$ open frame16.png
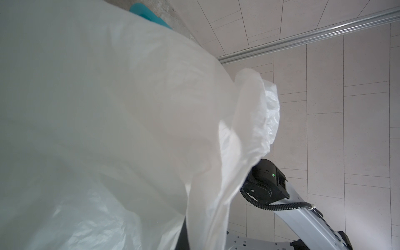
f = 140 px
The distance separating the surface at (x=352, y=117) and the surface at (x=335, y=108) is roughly 67 mm.
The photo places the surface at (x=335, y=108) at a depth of 624 mm.
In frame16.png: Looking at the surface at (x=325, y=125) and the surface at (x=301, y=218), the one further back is the surface at (x=325, y=125).
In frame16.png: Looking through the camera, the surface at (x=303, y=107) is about 673 mm away.
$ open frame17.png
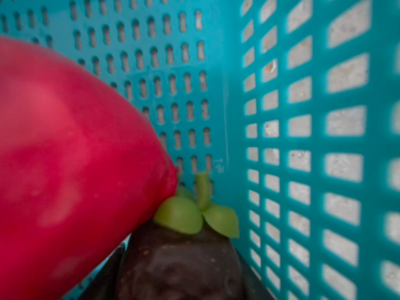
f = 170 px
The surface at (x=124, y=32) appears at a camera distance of 107 mm.
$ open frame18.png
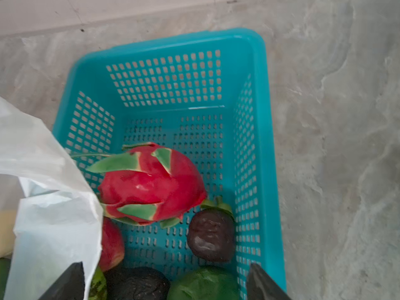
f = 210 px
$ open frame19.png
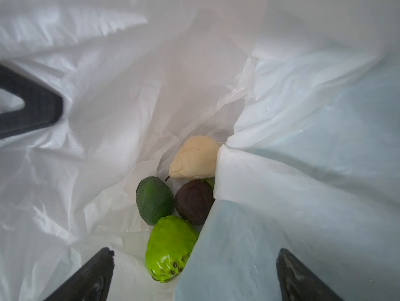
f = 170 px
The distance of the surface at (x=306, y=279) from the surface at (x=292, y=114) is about 81 mm.
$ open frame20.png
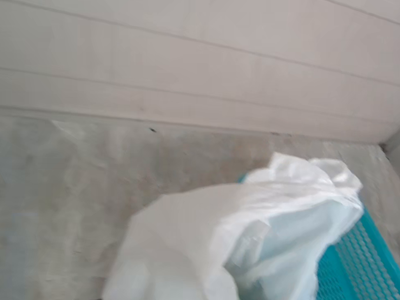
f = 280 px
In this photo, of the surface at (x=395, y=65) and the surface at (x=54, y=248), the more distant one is the surface at (x=395, y=65).
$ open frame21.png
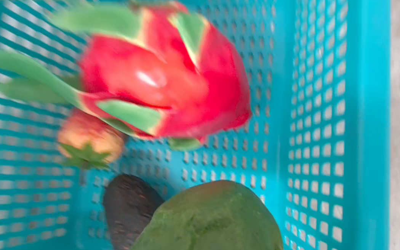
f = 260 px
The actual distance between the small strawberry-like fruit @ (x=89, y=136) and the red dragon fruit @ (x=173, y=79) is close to 101 mm.
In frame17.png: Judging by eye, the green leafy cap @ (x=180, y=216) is 71 mm from the camera.
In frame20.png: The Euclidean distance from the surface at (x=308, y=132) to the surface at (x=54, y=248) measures 657 mm.
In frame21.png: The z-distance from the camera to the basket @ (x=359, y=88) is 128 mm.
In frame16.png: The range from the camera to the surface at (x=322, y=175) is 646 mm.
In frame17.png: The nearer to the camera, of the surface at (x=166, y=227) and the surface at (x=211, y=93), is the surface at (x=166, y=227).
